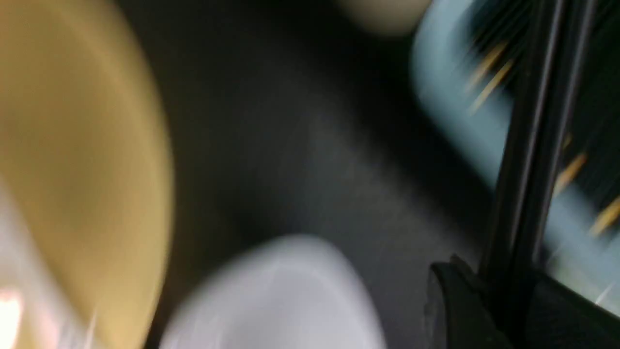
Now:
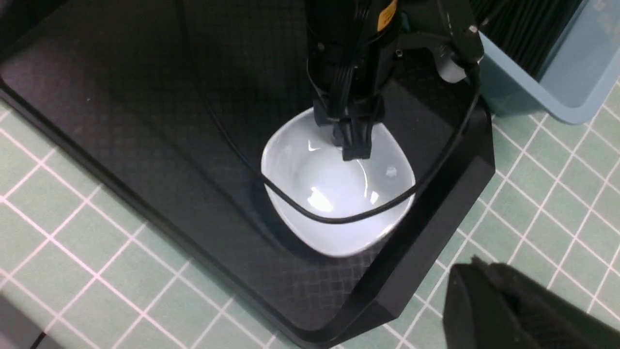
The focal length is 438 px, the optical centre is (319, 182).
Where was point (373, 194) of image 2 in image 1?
out of view
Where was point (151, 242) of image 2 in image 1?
out of view
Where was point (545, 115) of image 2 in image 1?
out of view
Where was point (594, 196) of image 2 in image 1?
out of view
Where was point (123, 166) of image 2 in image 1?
out of view
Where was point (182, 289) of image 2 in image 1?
out of view
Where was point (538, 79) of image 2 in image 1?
out of view
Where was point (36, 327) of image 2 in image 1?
out of view
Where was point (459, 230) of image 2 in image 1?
out of view
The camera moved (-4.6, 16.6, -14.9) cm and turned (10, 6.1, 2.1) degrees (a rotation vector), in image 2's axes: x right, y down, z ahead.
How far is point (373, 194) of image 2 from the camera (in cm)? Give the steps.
In image 1: out of view, so can't triangulate
Depth by eye ≈ 40.0 cm
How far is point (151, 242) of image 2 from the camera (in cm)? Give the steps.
In image 1: out of view, so can't triangulate
Depth by eye ≈ 36.7 cm
